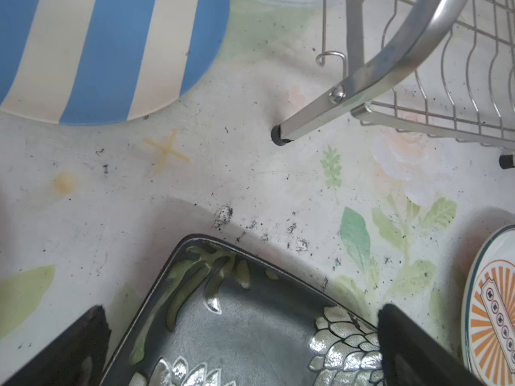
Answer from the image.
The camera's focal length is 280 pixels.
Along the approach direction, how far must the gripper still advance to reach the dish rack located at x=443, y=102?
about 24.3 cm
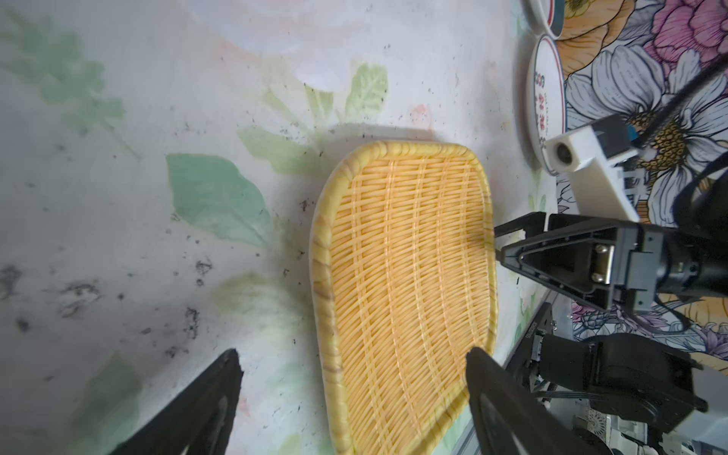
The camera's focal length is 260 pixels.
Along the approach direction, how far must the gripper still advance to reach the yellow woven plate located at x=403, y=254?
about 9.2 cm
